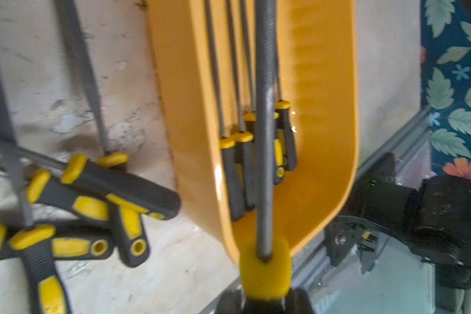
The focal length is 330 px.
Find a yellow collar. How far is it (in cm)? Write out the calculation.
Location: (264, 270)
Opposite edges: (240, 268), (291, 266)
Size in pixels = √((291 − 240)² + (268 − 266)²) = 51 px
Actual size ≈ 1.3 cm
Distance = focal length × actual size / size in pixels = 330 × 1.3 / 51 = 8.4 cm
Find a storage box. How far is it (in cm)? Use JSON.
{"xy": [320, 29], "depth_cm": 28.4}
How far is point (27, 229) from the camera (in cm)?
15.5
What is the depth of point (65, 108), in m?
0.178
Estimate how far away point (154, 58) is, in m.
0.214
